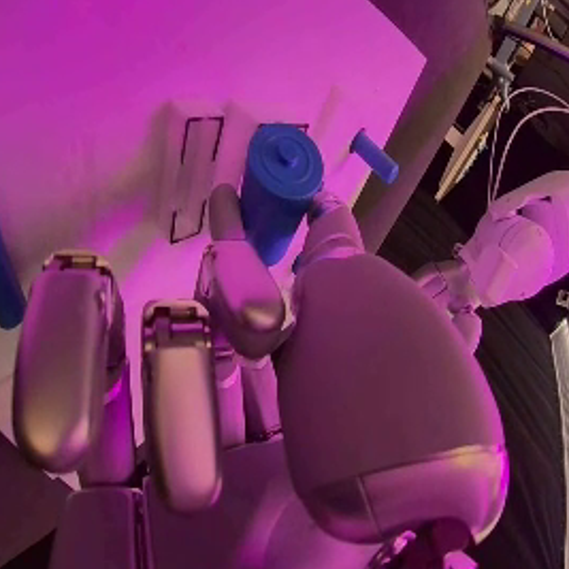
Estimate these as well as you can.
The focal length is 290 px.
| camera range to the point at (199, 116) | 10.1 cm |
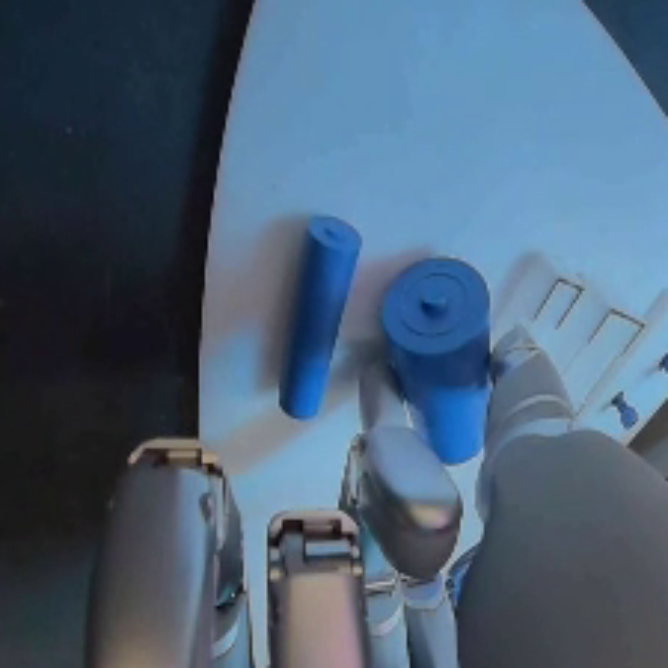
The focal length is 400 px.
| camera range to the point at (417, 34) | 9.0 cm |
